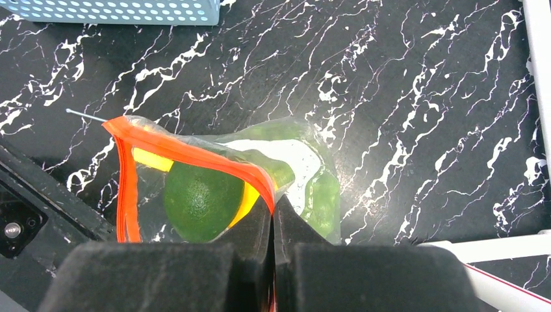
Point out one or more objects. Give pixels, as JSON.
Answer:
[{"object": "yellow fruit", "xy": [245, 200]}]

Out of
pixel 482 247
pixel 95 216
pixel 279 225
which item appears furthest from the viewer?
pixel 95 216

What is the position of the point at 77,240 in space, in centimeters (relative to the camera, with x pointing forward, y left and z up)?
(37.7, 26.8, -11.1)

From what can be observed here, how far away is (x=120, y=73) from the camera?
0.39 m

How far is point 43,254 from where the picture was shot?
37.3cm

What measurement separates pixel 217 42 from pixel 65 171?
27.2 centimetres

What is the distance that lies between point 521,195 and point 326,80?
1.021 ft

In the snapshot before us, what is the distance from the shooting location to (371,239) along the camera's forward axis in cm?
37.8

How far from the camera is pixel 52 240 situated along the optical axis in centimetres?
37.6

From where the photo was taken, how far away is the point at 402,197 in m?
0.38

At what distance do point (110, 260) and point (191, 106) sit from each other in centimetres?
37.5

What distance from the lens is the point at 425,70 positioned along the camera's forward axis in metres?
0.39

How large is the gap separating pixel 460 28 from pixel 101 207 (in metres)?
0.56

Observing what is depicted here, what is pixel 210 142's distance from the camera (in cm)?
36.3

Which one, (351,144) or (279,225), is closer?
(279,225)

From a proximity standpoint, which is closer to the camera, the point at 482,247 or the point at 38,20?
the point at 482,247

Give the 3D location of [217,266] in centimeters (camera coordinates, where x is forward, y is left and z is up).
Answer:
(3.4, 0.7, -1.3)

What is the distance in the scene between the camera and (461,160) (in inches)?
15.15
